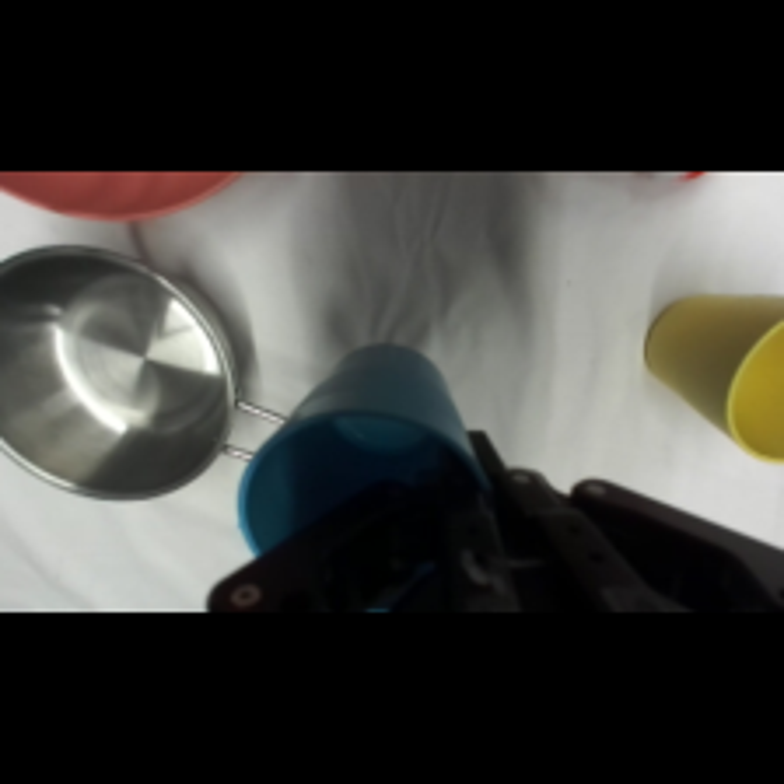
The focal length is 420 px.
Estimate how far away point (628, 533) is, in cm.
10.5
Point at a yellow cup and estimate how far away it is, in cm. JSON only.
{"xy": [722, 355], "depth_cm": 20.1}
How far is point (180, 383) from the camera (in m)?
0.265
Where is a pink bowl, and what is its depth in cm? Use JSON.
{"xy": [78, 194], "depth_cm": 18.4}
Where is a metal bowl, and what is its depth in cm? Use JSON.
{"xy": [117, 386], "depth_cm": 26.3}
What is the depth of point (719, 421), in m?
0.207
